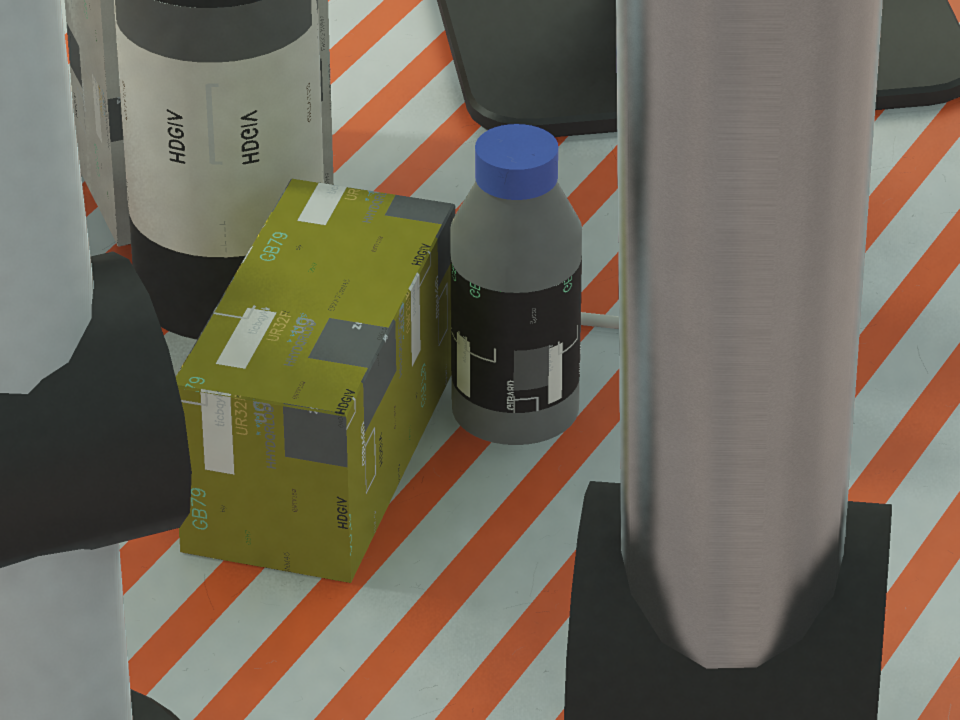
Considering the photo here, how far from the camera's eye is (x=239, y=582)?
4.346ft

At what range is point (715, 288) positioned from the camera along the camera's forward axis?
88.1 centimetres

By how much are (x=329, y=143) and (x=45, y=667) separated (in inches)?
16.74

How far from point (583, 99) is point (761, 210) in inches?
27.93

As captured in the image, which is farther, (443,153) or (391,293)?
(443,153)

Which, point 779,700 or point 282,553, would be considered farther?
point 282,553

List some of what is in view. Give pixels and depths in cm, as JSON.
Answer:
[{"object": "box", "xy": [317, 379], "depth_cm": 129.5}]

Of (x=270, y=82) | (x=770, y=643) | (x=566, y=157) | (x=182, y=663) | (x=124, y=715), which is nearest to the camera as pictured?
(x=770, y=643)

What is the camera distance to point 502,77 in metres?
1.578

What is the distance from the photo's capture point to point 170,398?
107.9 cm

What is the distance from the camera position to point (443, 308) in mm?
1393

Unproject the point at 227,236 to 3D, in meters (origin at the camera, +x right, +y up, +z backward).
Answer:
(-0.096, 0.047, -1.412)

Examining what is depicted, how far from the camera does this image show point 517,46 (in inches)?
62.93

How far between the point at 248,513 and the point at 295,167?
0.158 metres

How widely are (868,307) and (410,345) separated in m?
0.208

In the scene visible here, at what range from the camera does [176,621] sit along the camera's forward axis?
130.7 centimetres

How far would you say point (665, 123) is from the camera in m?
0.846

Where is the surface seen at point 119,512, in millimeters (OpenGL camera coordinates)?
(-105, -45, -1089)
